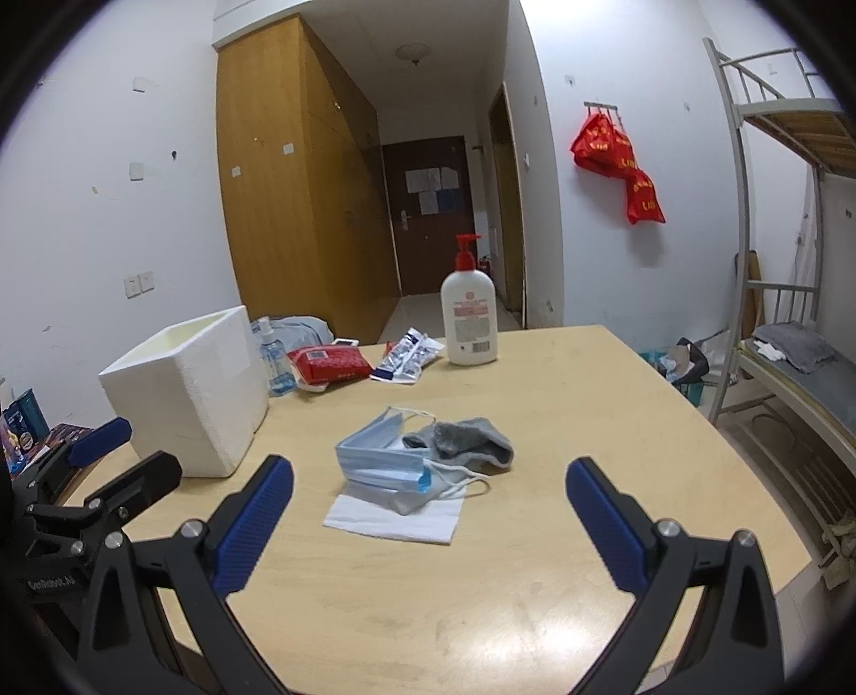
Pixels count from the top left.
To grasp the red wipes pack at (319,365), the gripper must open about 5.9 cm.
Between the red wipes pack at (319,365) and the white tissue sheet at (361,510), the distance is 26.0 cm.
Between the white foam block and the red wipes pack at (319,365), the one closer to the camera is the white foam block.
